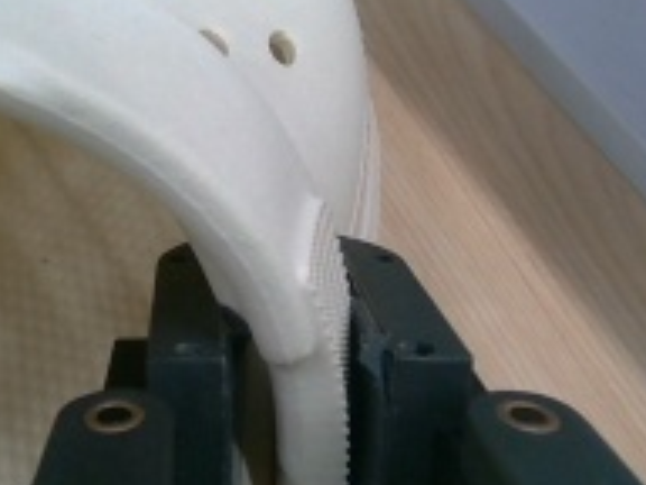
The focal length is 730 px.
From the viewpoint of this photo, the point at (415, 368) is 7.4 cm away.
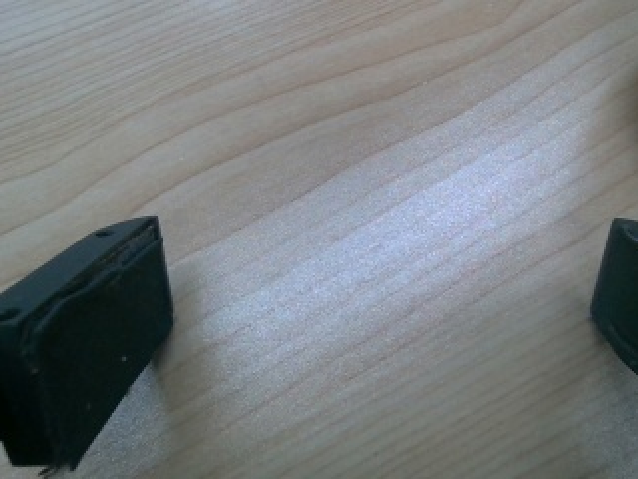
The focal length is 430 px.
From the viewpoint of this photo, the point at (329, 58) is 13.0 cm away.
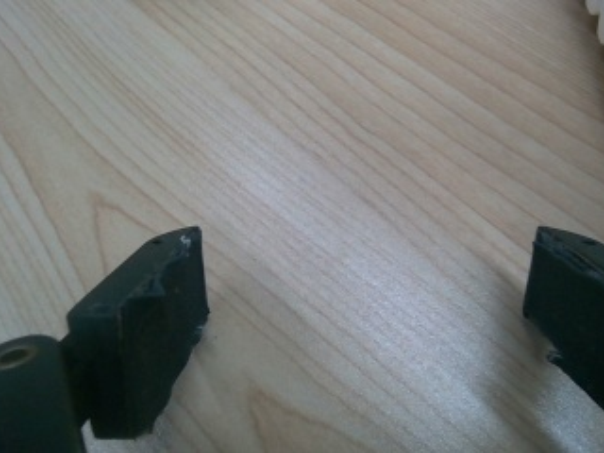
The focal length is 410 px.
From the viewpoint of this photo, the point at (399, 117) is 13.3 cm away.
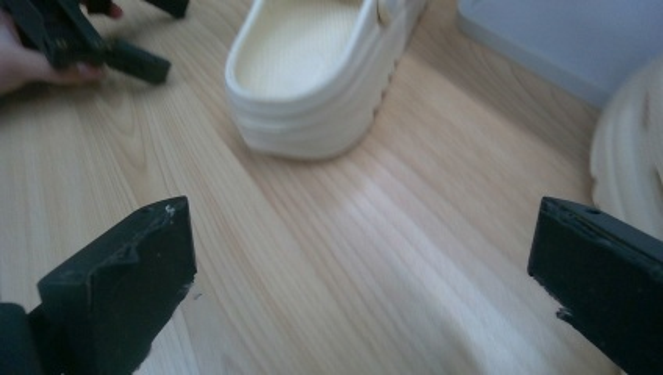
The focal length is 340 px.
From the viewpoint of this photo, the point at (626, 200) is 15.5 cm away.
